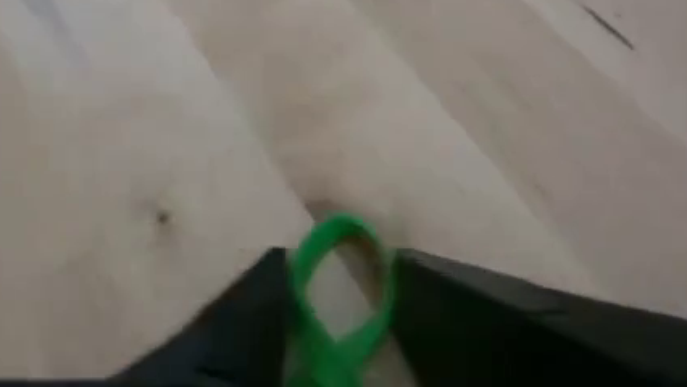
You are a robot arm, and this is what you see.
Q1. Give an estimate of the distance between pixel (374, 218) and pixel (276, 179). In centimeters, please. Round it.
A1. approximately 2 cm

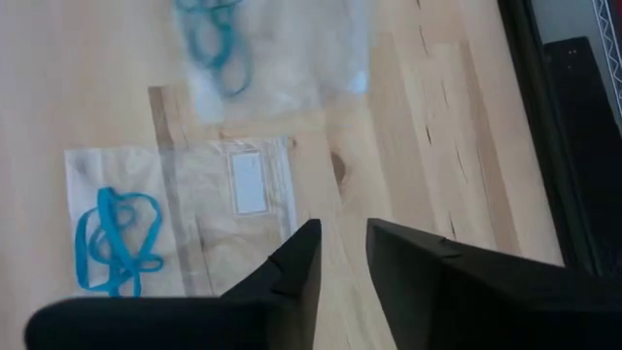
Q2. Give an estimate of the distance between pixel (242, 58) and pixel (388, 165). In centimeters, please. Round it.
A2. approximately 15 cm

